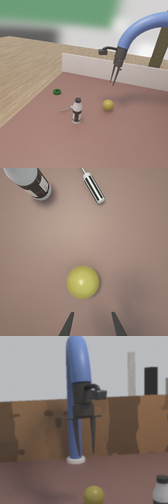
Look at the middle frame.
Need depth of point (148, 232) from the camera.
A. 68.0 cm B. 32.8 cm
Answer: B
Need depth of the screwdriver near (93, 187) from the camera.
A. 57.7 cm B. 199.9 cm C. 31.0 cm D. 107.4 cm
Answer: C
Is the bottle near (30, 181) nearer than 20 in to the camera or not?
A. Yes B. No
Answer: A
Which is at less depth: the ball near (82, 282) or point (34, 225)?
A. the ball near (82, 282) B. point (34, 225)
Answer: A
